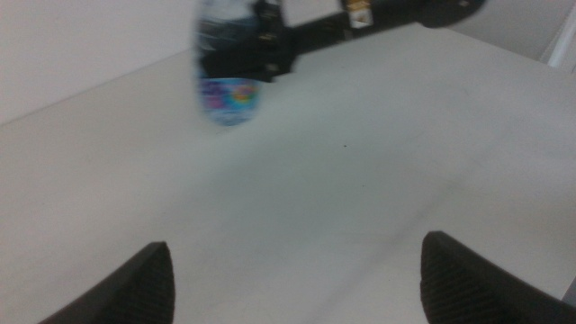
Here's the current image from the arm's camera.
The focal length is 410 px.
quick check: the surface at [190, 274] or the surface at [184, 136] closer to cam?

It looks like the surface at [190, 274] is nearer.

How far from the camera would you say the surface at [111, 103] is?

That's 600 mm.

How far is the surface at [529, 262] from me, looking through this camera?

The surface at [529, 262] sits about 374 mm away.

